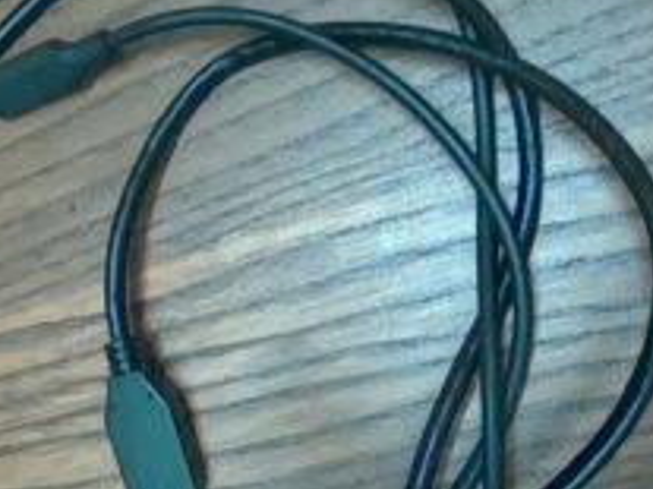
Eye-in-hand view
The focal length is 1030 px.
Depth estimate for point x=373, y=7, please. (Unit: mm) Approximately 223 millimetres.
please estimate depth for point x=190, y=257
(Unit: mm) Approximately 227 millimetres.
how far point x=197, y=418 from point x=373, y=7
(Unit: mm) Approximately 97 millimetres.
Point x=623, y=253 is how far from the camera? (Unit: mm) Approximately 208 millimetres.
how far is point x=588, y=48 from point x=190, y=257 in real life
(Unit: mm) Approximately 95 millimetres.
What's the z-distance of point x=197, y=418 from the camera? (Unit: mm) Approximately 224 millimetres.
